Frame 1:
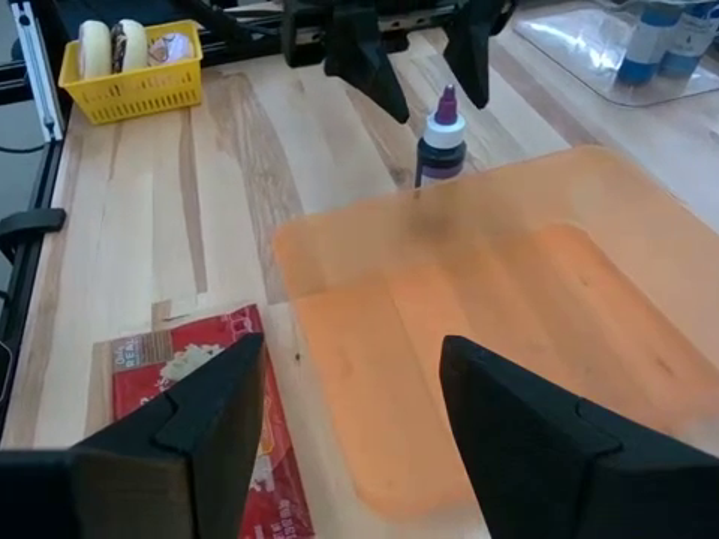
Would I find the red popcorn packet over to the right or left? left
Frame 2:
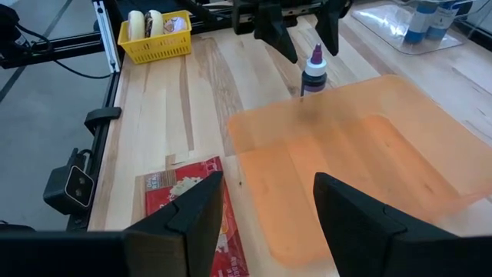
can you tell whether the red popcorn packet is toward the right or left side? left
